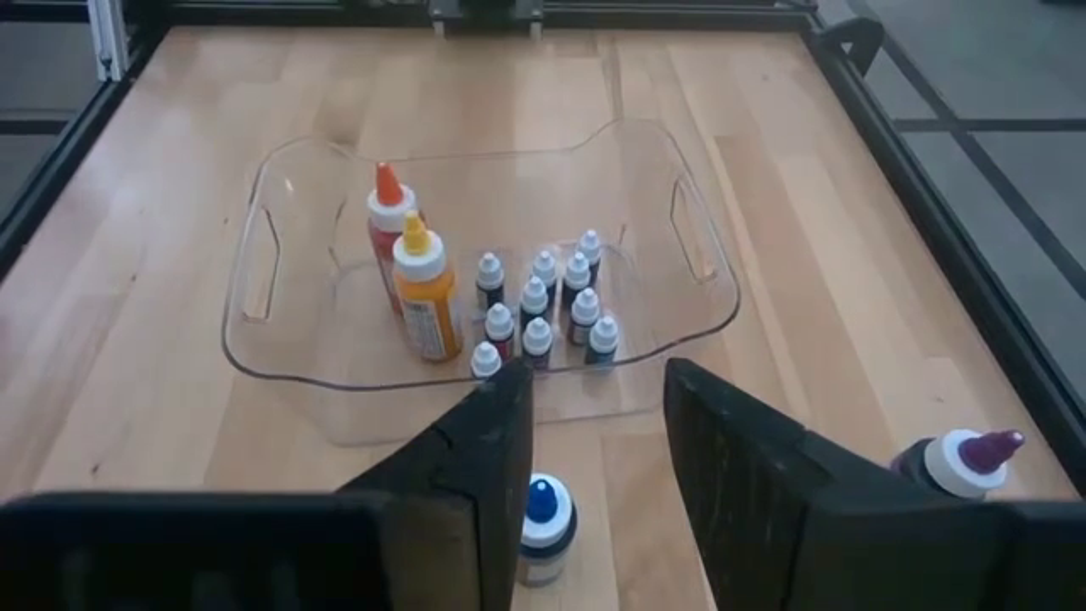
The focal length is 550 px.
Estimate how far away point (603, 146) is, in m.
0.52
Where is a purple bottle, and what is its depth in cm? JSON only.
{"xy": [956, 464], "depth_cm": 25.2}
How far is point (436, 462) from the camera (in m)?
0.07
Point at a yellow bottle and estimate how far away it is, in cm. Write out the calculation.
Pixel: (425, 277)
Edge pixels: (397, 293), (453, 279)
Apparent span = √((453 - 397)² + (293 - 279)²) = 58 px
Physical span ≈ 3.2 cm
Depth = focal length × physical span / apparent span = 550 × 3.2 / 58 = 30.3 cm
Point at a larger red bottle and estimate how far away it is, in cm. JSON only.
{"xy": [391, 201], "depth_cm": 31.5}
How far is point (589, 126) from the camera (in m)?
0.54
